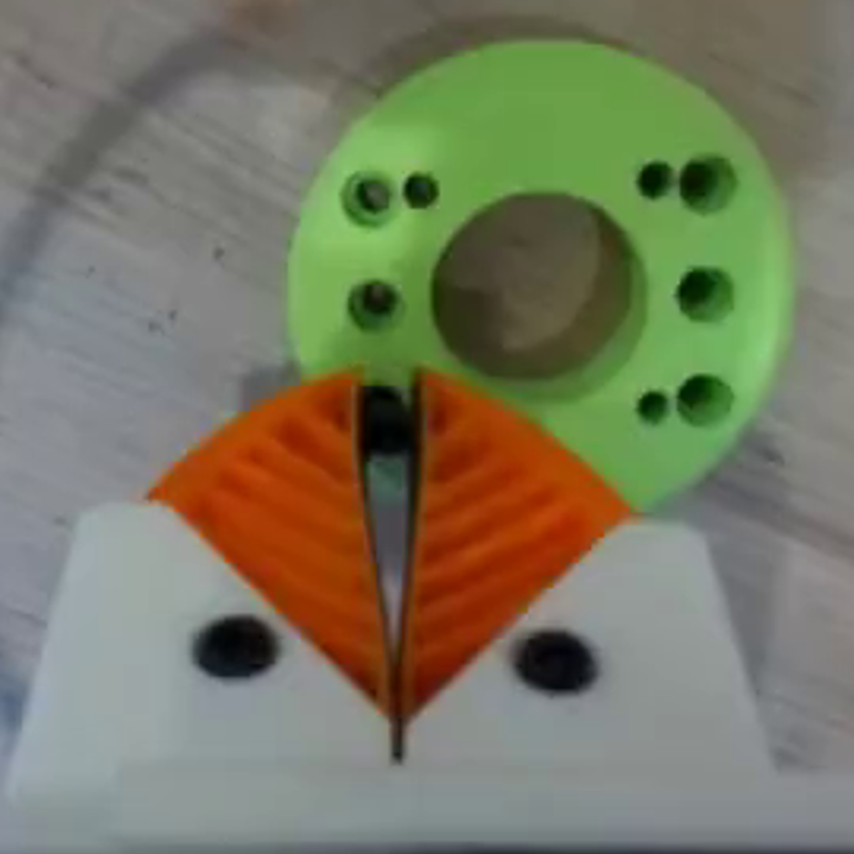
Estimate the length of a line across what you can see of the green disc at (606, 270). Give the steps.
Actual size ~ 8.8 cm
Endpoints: (326, 158), (787, 342)
Apparent size = sqrt((787 - 326)**2 + (342 - 158)**2) = 496 px
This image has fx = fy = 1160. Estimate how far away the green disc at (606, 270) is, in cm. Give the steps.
Depth = focal length * actual size / apparent size = 1160 * 8.8 / 496 = 20.6 cm
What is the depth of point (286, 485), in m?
0.170
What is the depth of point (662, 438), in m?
0.214
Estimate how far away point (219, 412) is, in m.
0.232
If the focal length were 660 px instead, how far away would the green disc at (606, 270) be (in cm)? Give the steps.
Depth = focal length * actual size / apparent size = 660 * 8.8 / 496 = 11.7 cm
